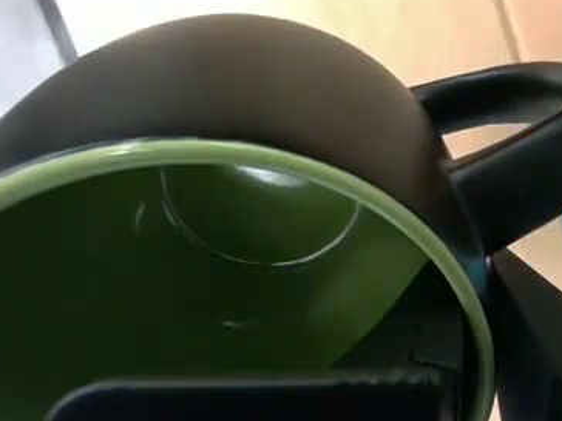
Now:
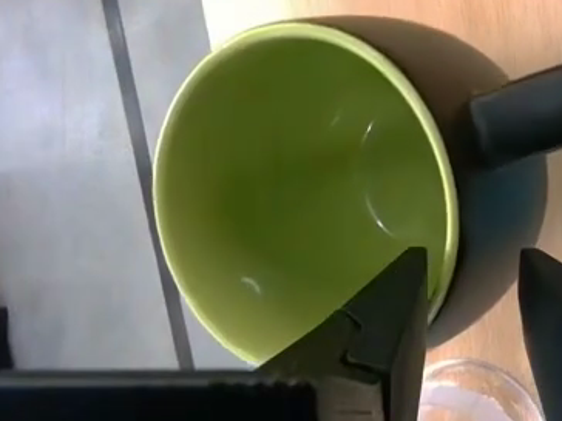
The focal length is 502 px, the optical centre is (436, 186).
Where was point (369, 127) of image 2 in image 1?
hidden
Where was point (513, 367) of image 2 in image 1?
hidden
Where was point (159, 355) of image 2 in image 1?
hidden
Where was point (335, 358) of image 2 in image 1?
on the gripper
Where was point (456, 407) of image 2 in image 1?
hidden
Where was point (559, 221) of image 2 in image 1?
hidden
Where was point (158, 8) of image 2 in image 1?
hidden
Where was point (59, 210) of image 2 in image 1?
hidden
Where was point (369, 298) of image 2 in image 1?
on the gripper
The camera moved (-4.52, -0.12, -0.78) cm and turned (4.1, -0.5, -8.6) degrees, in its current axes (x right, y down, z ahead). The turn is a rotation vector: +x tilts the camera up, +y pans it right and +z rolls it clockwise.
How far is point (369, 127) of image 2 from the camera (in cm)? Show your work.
Match in image 1: hidden, so can't triangulate
Estimated depth ≈ 16.4 cm
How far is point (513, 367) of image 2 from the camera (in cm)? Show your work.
Match in image 1: hidden, so can't triangulate
Estimated depth ≈ 22.1 cm
